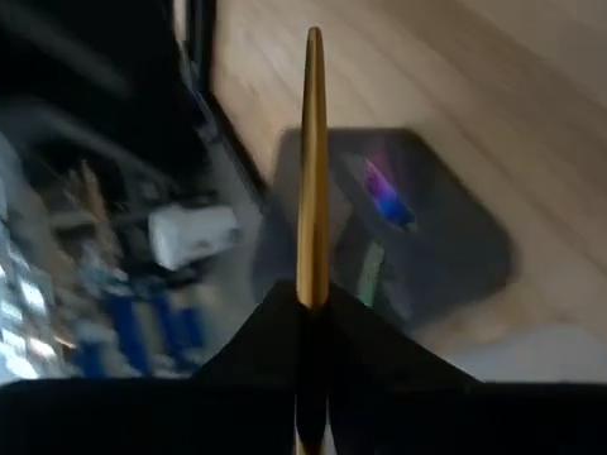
Q1. Give me the depth of the spot at pixel (120,120). In mm, please. Leave out the unit.
A1. 116

Q2. If you measured from the camera, how much farther would the spot at pixel (481,329) be than the spot at pixel (377,376)? In mm, please. Leave out the unit.
A2. 194

Q3. Which of the spot at pixel (229,135) and the spot at pixel (444,87) is the camera farther from?
A3. spot at pixel (229,135)

Q4. Report the depth value at the spot at pixel (553,381). In mm, please. Leave out the unit.
A4. 222

Q5. What's the distance from my viewpoint to the spot at pixel (492,334)? In mm, please. Leave out the unit.
A5. 249

Q6. Please estimate how far the spot at pixel (553,381) lies from the spot at pixel (444,87). In mm, please. Leave out the unit.
A6. 169

